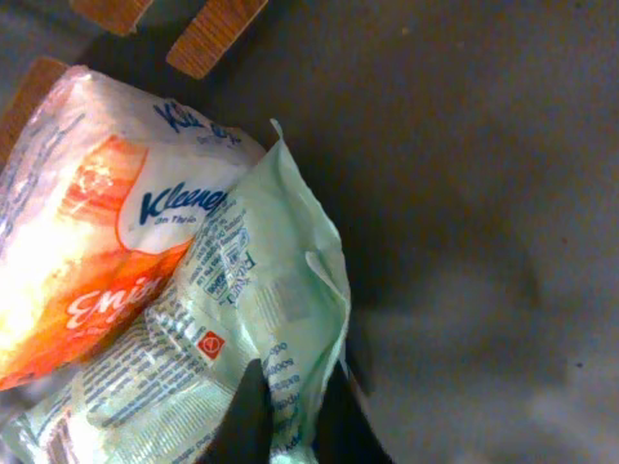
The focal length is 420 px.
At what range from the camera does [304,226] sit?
9.2 centimetres

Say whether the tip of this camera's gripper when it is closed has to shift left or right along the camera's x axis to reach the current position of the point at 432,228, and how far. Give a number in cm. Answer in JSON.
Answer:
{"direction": "right", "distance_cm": 3.2}

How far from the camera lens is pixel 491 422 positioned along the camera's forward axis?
0.313ft

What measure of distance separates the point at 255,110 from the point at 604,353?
9.7 cm

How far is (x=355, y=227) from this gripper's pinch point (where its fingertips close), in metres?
0.039

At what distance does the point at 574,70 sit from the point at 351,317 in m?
0.073

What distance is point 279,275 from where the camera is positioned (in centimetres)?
8.8

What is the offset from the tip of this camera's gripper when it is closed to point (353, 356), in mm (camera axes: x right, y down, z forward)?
(14, -2, 13)

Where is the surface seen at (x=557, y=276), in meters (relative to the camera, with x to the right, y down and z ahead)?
(0.052, 0.009, 0.088)

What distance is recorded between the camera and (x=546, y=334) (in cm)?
9.0

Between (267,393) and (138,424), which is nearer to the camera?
(267,393)

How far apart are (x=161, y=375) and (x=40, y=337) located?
2.8cm

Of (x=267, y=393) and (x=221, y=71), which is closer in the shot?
(x=267, y=393)

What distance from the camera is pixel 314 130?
0.107 m

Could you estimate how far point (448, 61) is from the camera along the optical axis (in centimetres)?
9.3

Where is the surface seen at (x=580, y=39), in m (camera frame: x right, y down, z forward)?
(0.054, -0.038, 0.083)

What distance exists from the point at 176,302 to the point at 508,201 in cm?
7.9

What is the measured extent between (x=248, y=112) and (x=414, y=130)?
44mm

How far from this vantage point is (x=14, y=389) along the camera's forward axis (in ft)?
0.510

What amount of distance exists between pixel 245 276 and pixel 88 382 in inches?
2.19

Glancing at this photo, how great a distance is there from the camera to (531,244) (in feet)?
0.295

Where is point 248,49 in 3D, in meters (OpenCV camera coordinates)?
(-0.016, -0.047, 0.107)

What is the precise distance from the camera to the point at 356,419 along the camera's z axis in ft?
0.214

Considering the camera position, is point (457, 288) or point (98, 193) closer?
point (98, 193)
